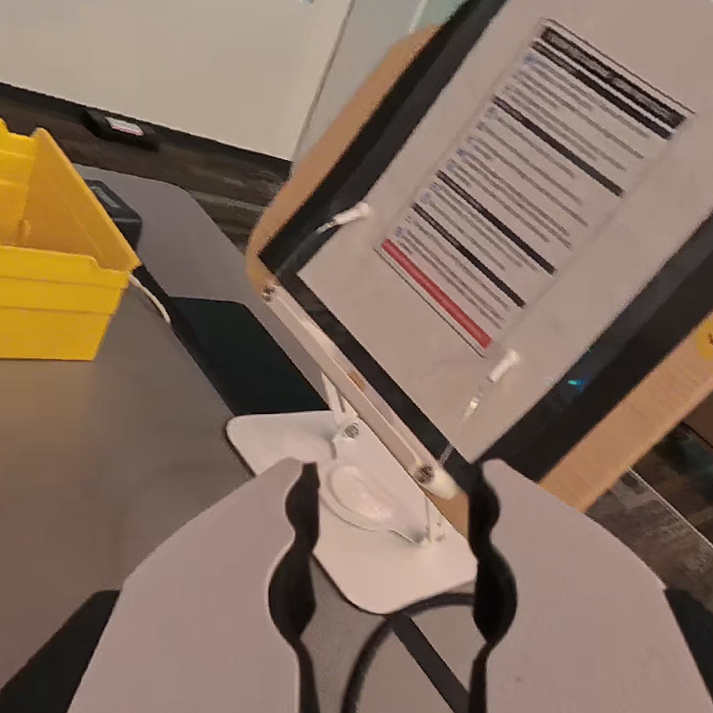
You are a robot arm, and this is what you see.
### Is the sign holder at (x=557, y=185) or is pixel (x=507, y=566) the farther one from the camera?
I think the sign holder at (x=557, y=185).

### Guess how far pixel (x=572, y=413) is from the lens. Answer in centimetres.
Depth: 40.0 centimetres.

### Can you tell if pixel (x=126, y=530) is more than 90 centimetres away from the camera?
no

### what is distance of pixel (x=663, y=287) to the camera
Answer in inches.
About 15.4 inches.

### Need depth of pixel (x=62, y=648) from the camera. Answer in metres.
I'd estimate 0.081 metres.

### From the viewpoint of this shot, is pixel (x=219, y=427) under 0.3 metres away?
no

